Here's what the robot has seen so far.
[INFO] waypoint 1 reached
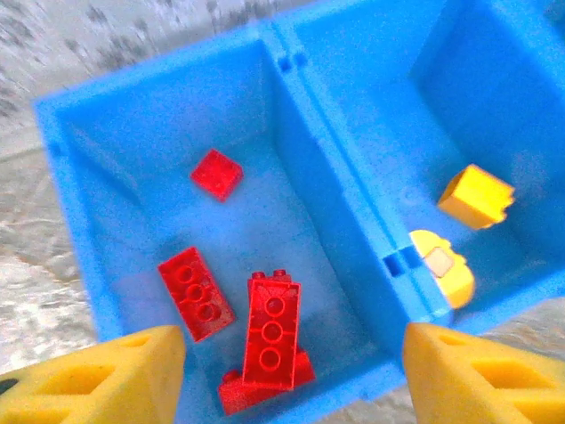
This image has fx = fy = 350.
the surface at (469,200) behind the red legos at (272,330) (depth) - 1.7 in
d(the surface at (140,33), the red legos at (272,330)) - 10.2 in
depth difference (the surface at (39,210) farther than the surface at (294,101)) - 3.7 in
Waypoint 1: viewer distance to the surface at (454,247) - 11.5 in
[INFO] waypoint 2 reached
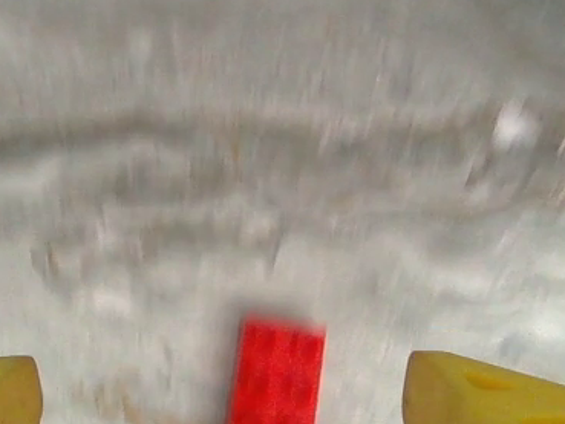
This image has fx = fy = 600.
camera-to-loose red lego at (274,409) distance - 9.2 in
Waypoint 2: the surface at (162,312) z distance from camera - 9.8 in
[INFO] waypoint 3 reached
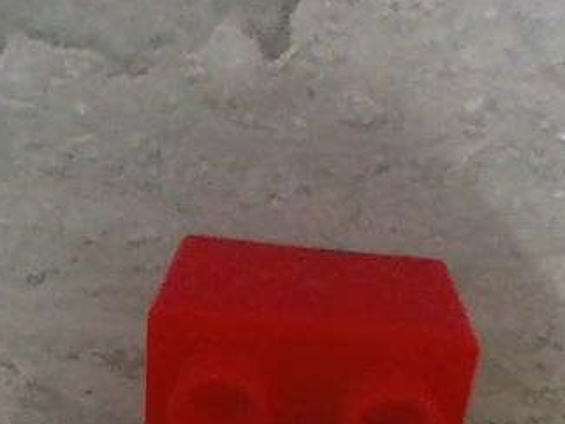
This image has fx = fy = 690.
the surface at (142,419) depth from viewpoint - 3.6 in
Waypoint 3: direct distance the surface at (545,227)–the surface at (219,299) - 1.5 in
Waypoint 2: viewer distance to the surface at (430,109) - 11.4 in
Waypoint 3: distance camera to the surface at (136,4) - 2.9 in
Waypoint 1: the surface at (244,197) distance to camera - 11.9 in
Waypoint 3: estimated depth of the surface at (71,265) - 3.3 in
